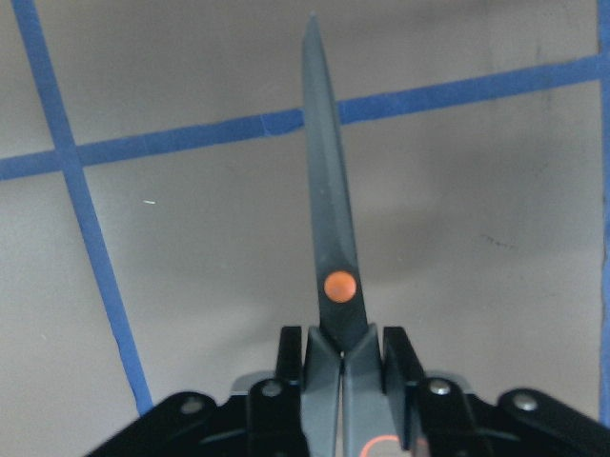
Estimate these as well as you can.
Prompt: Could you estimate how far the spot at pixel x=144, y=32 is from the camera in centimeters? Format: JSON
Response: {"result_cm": 19.1}

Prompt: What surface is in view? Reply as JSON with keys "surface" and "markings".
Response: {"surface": "plain light grey", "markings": "blue grid lines"}

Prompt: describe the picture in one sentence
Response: A black gripper with grey finger pads points down at a light grey surface marked with blue lines, with a closed pair of dark-bladed scissors with an orange pivot between its fingers.

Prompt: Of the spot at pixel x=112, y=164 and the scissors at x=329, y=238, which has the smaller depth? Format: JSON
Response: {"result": "scissors at x=329, y=238"}

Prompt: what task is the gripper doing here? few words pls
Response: holding or picking up scissors

